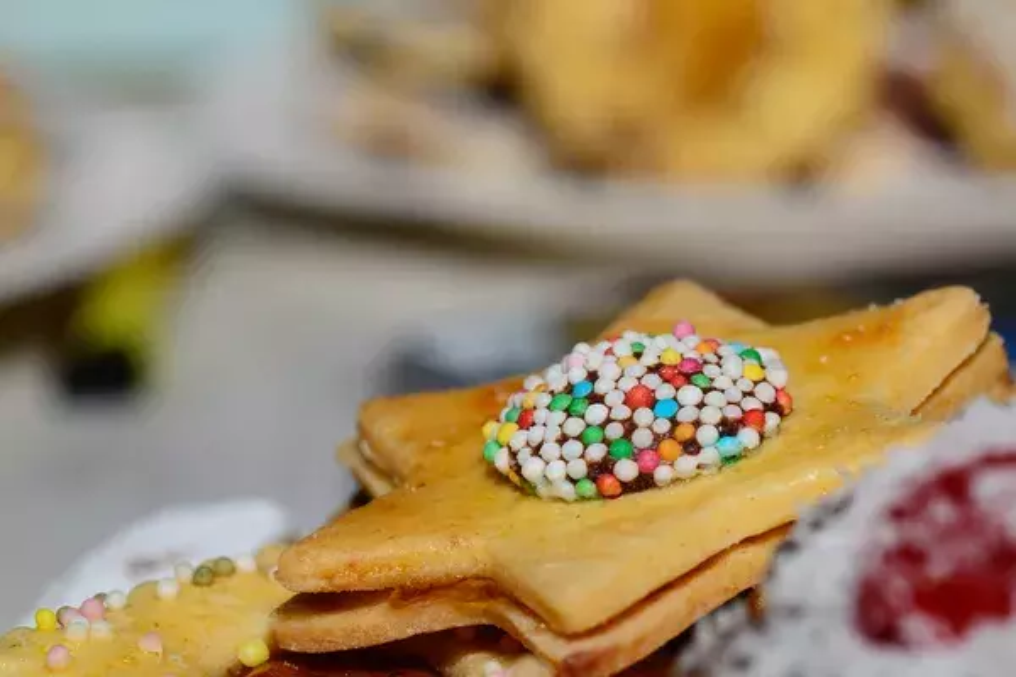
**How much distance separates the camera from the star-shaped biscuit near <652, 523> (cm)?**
17.1 cm

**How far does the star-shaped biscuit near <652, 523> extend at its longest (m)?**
0.060 m

